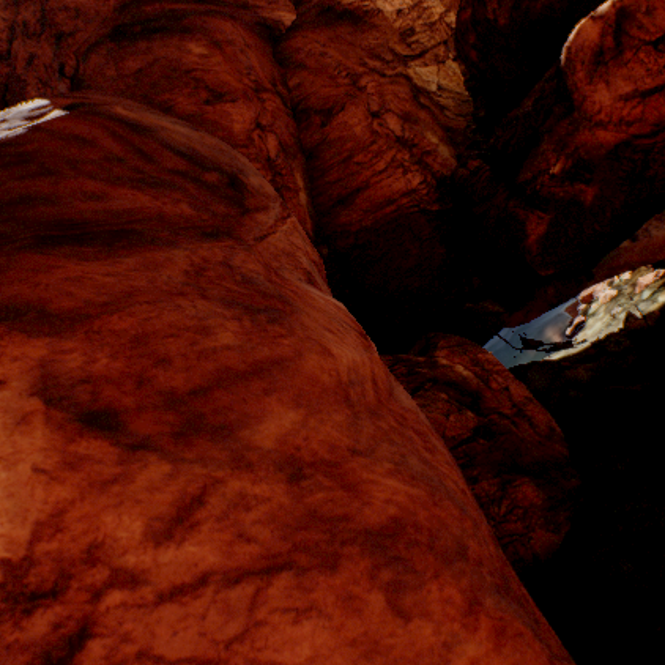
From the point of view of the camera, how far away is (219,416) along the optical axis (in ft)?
24.0

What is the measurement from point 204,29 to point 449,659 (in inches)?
744

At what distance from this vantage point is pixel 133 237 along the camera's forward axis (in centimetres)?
898

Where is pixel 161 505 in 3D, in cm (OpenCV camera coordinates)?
(-199, 197, 625)

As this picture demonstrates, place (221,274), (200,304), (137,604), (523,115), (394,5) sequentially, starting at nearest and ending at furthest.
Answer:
(137,604) < (200,304) < (221,274) < (523,115) < (394,5)

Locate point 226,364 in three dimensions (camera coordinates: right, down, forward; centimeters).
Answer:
(-151, 42, 735)

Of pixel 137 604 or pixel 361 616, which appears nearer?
pixel 137 604

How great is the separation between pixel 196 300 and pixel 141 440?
2300mm

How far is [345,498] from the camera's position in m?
7.00

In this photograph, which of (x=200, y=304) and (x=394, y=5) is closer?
(x=200, y=304)

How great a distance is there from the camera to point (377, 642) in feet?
20.4

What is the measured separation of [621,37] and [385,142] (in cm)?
868

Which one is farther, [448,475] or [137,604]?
[448,475]

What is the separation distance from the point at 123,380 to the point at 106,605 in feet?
8.35

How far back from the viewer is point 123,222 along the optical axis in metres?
9.26

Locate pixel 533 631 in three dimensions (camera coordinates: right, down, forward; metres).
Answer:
(2.86, 4.16, 7.65)

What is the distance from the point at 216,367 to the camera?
24.0 ft

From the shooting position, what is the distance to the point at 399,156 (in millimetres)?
18691

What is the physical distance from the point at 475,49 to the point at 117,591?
20.0 meters

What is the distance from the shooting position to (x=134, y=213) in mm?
9522

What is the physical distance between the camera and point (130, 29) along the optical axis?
17.2 metres

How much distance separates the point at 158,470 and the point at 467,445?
10202 millimetres

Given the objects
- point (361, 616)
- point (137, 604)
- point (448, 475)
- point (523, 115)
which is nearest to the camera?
point (137, 604)
